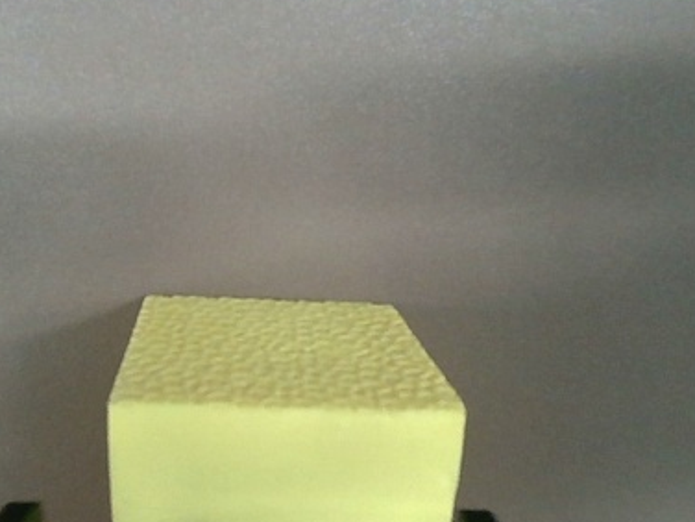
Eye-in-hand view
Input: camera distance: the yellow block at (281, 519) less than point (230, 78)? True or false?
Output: true
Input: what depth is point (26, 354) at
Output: Along the camera's viewing axis, point (26, 354) is 16.3cm out.
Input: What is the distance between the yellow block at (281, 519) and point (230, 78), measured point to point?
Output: The yellow block at (281, 519) and point (230, 78) sit about 9.2cm from each other.
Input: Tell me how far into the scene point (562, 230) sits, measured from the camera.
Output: The range from the camera to point (562, 230) is 17.6cm.
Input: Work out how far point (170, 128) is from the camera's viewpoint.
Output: Relative to the camera, point (170, 128) sits at a depth of 15.5cm.
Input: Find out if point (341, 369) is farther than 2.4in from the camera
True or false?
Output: true
